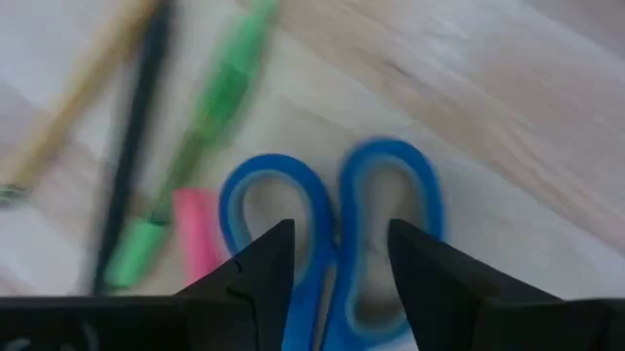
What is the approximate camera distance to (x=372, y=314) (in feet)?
0.37

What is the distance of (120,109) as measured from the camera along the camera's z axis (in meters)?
0.14

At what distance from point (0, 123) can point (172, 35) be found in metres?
0.11

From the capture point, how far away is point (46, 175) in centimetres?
15.3

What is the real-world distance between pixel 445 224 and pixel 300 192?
0.05 m

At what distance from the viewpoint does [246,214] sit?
0.12m

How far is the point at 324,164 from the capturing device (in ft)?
0.38

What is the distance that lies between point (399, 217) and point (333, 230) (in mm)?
23

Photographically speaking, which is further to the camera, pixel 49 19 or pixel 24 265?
pixel 24 265

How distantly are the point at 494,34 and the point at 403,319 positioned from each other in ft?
0.32

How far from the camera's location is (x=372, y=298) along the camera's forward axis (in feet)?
0.37

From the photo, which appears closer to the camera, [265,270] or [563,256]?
[265,270]

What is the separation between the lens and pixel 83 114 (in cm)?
14.2

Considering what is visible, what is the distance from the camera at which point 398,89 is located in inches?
4.14

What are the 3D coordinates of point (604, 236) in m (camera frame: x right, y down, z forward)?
(0.088, 0.018, 0.095)

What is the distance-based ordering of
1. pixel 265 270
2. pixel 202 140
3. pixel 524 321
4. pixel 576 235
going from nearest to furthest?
pixel 524 321
pixel 265 270
pixel 576 235
pixel 202 140

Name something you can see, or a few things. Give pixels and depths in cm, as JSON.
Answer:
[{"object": "blue-handled scissors", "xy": [332, 245], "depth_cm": 11.0}]

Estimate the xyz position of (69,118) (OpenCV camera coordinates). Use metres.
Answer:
(-0.112, -0.027, 0.144)
